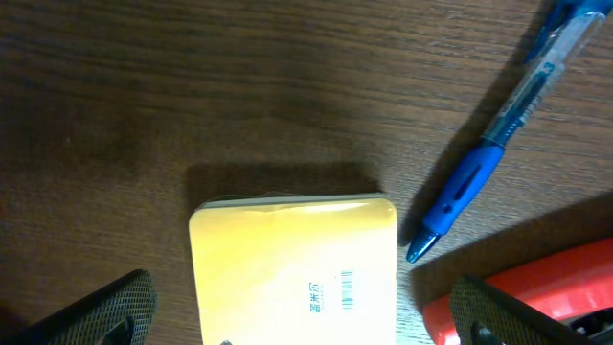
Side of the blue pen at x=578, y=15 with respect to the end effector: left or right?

Right.

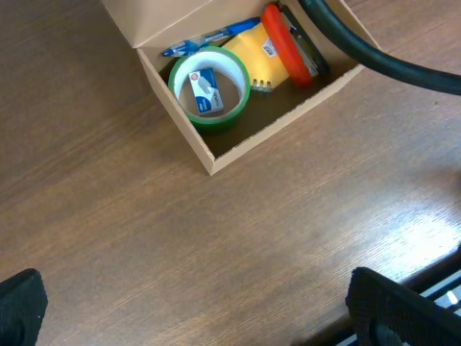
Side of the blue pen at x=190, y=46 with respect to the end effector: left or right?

Left.

